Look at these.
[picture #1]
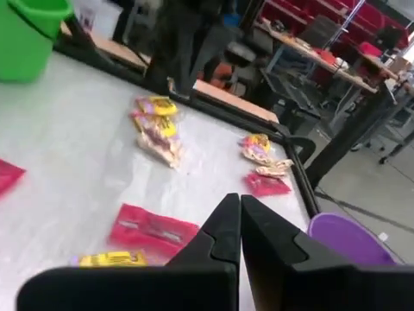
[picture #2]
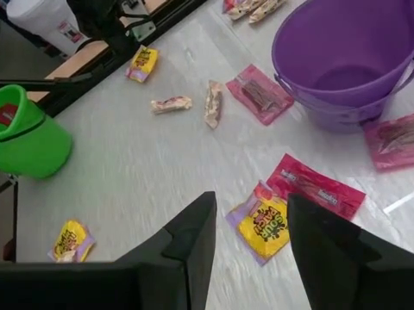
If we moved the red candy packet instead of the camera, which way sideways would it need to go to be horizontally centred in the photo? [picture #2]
left

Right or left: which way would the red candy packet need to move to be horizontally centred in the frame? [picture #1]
right

